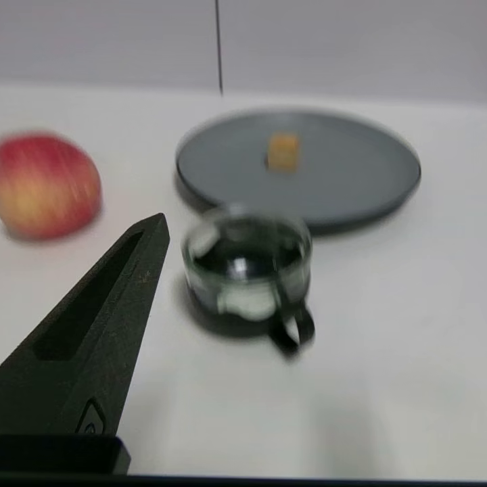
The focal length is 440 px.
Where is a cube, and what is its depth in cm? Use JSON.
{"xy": [283, 150], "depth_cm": 41.4}
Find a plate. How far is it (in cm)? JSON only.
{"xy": [360, 176], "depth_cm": 42.2}
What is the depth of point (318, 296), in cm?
29.7
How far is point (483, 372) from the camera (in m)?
0.254
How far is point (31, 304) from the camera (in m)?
0.280
